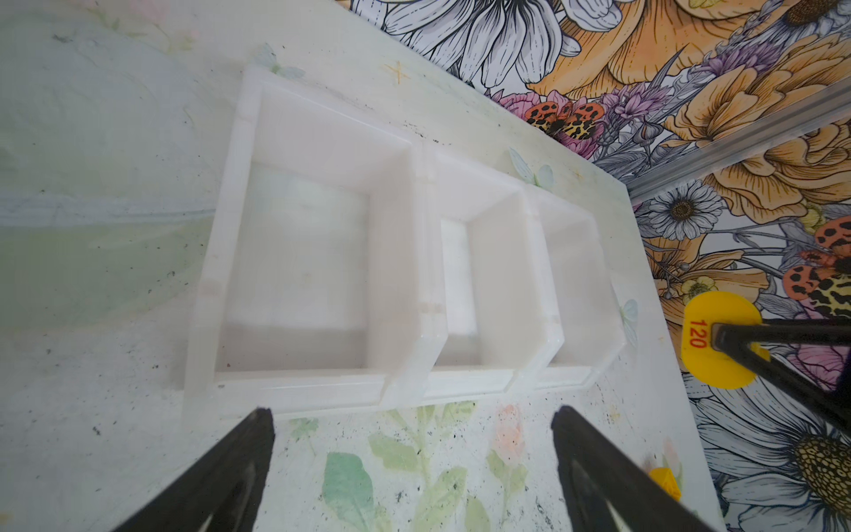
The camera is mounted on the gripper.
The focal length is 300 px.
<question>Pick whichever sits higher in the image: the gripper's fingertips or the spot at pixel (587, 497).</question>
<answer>The gripper's fingertips.</answer>
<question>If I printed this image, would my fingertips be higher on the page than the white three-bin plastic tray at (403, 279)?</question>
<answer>Nope.</answer>
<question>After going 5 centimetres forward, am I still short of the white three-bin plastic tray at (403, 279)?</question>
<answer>Yep.</answer>
